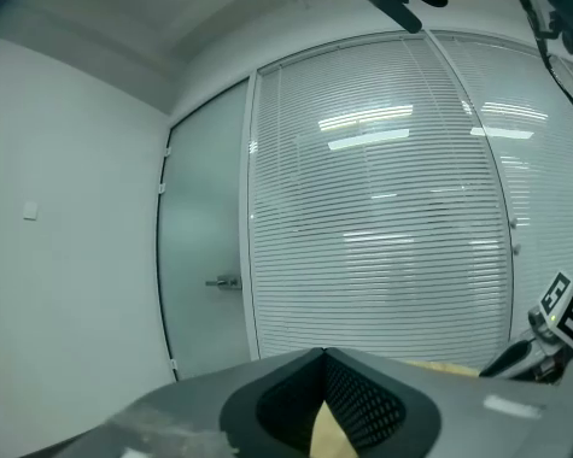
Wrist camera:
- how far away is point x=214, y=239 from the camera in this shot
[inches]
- I'd estimate 38.5 inches.
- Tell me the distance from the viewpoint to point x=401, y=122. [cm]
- Roughly 61.8 centimeters from the viewpoint.
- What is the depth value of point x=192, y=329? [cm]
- About 102.4 centimeters from the camera.
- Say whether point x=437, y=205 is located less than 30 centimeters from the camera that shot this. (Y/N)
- N
